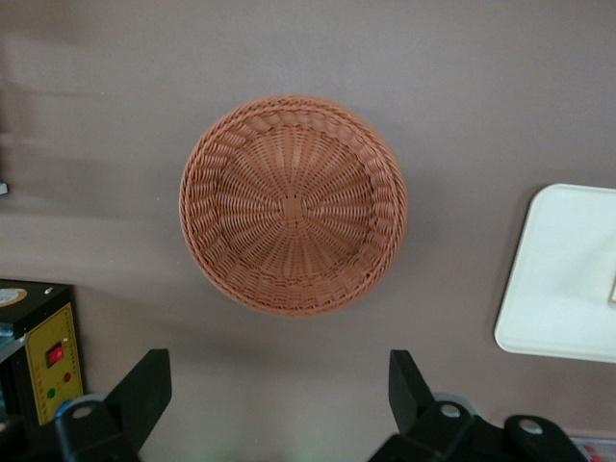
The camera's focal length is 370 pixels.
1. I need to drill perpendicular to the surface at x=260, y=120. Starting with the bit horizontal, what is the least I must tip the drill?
27°
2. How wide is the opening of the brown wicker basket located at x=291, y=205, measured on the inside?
27.5 cm
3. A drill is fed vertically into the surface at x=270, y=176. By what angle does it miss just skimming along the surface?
88°
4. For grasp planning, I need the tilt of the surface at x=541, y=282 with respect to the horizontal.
0°
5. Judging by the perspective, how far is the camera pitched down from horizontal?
73°
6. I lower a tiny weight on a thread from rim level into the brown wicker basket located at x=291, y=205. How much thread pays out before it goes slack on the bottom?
4.7 cm
